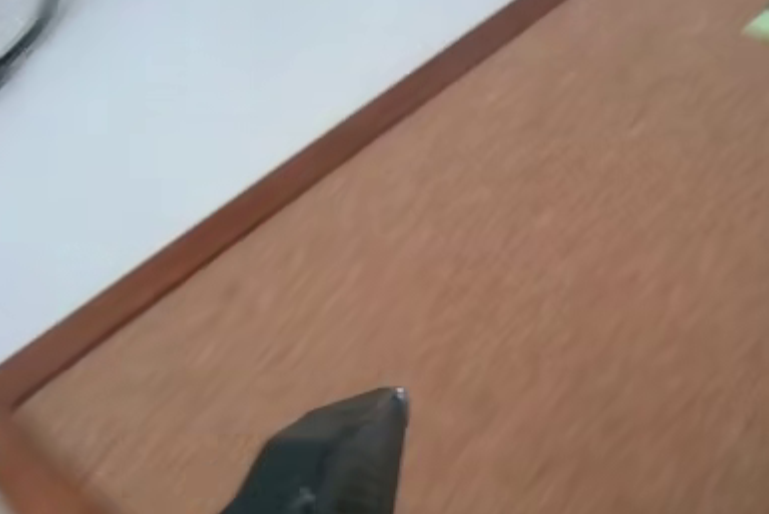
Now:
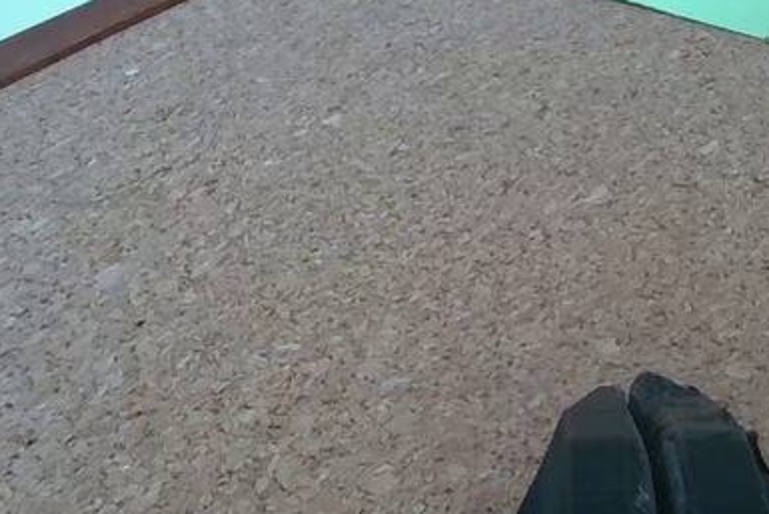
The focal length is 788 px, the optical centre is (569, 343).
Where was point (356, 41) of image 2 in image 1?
[634, 73]
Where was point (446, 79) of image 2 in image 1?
[700, 99]
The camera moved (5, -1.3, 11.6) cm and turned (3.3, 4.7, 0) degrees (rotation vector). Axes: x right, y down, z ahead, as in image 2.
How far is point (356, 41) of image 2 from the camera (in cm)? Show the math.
In image 1: (634, 73)
Lens distortion: small
Without the rotation = (634, 73) rotated by (-3.3, -4.7, 0) degrees = (569, 124)
Shift in x = 569 − 356 = 213 px
Pixels from centre = 569 − 569 = 0 px
Depth = (focal length × move right − pixels from centre × move ahead) / shift = (788 × 5 − 0 × 11.6) / 213 = (3940 − 0) / 213 = 3940 / 213 = 18.5 cm
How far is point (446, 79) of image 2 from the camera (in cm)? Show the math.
In image 1: (700, 99)
Lens distortion: small
Without the rotation = (700, 99) rotated by (-3.3, -4.7, 0) degrees = (633, 150)
Shift in x = 633 − 446 = 187 px
Pixels from centre = 633 − 569 = 64 px
Depth = (focal length × move right − pixels from centre × move ahead) / shift = (788 × 5 − 64 × 11.6) / 187 = (3940 − 742.4) / 187 = 3197.6 / 187 = 17.1 cm
